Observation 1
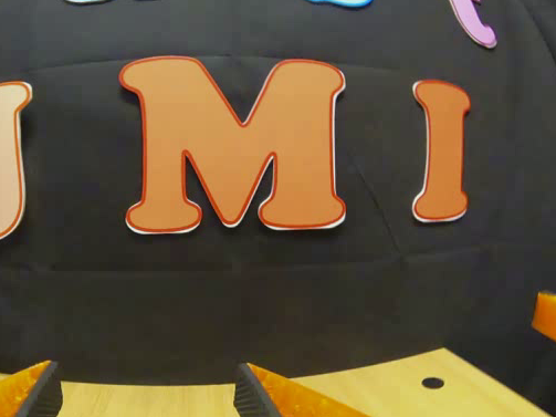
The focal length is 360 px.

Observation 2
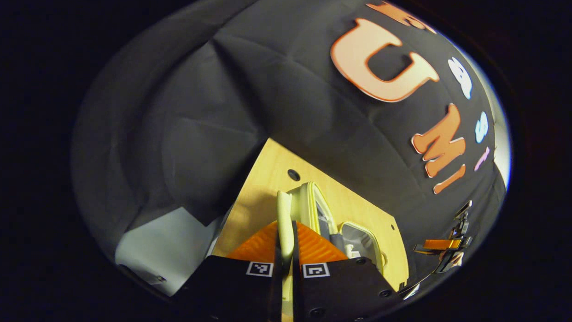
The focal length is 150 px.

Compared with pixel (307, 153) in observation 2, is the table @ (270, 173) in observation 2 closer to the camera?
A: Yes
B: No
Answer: A
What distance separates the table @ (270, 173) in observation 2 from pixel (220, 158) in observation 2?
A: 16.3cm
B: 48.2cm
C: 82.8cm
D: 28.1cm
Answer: D
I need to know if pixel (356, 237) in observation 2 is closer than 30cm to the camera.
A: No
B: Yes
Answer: A
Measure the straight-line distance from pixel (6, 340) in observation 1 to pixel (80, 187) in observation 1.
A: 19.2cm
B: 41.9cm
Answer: B
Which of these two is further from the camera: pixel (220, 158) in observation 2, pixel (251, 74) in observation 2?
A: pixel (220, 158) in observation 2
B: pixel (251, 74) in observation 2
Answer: A
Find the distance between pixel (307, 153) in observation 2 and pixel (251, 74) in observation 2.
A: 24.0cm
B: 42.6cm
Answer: B
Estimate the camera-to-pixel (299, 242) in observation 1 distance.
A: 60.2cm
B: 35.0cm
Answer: A
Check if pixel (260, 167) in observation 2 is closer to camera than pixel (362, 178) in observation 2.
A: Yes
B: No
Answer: A
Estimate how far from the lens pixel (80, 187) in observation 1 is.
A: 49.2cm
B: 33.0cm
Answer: A
